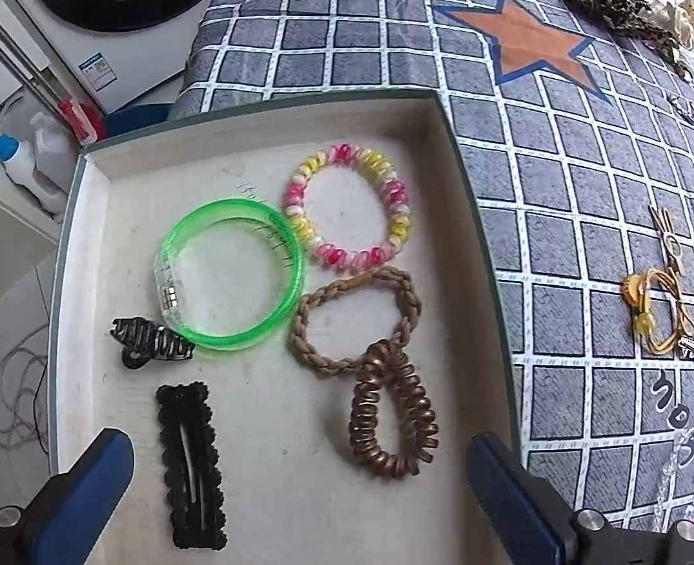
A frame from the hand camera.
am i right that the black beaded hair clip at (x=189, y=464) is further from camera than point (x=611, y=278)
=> No.
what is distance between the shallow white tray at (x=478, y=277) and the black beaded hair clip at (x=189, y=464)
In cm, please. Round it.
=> 16 centimetres.
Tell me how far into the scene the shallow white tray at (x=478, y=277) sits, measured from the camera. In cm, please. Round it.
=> 18 centimetres.
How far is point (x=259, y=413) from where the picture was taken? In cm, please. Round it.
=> 18 centimetres.
